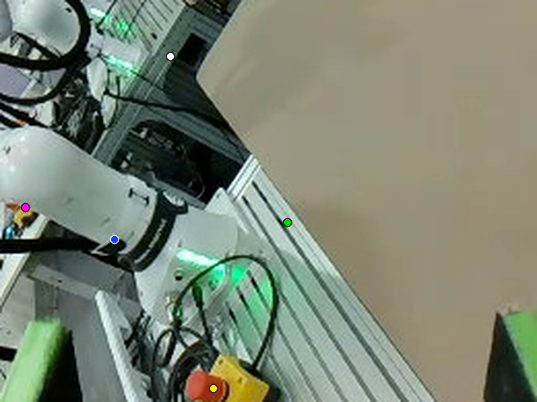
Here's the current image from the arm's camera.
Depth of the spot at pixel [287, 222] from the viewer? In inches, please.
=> 41.8
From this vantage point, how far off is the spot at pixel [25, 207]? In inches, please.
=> 38.2
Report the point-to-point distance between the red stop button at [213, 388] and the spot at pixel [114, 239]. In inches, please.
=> 11.7
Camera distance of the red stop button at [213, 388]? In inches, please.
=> 35.0
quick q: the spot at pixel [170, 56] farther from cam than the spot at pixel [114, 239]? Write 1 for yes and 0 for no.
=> 1
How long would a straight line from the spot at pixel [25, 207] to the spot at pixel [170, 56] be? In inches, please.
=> 48.2
